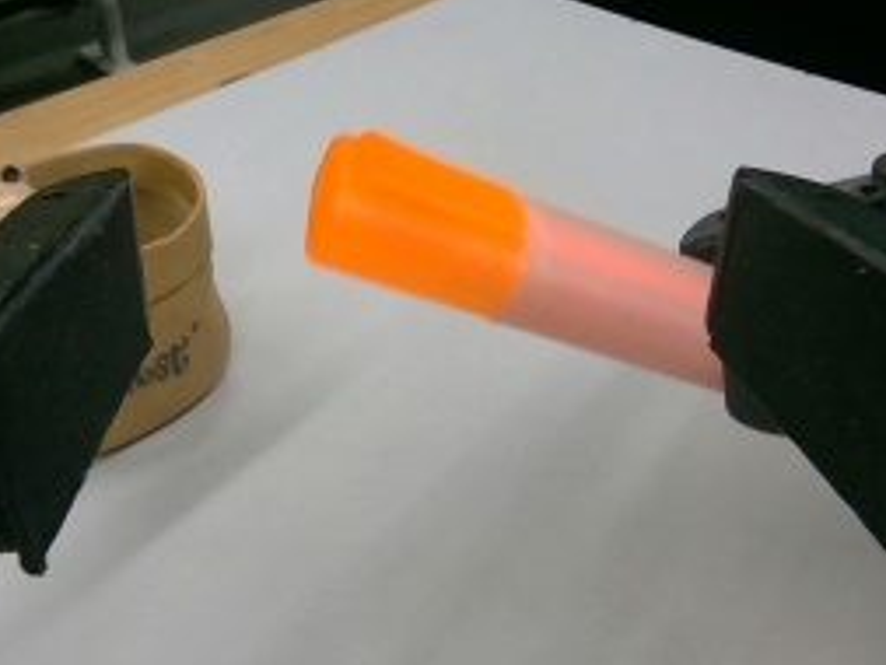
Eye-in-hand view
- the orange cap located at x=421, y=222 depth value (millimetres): 125
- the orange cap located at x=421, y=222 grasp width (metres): 0.023
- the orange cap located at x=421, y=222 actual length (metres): 0.037
